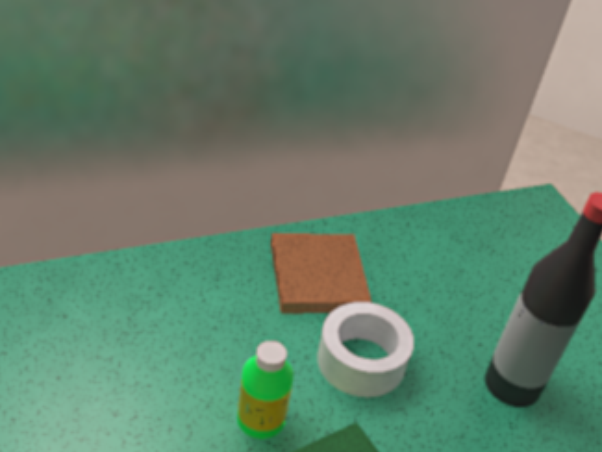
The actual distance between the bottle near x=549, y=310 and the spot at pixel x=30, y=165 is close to 27.1 inches.
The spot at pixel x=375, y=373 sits 36.0 inches from the camera.
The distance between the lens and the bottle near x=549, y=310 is 33.4 inches.
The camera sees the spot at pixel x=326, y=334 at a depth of 37.3 inches.
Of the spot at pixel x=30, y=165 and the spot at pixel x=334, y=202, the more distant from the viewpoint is the spot at pixel x=334, y=202.
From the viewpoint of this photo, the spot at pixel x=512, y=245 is 47.1 inches away.
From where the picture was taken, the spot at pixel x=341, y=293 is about 41.0 inches away.
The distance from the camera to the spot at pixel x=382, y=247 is 45.4 inches.
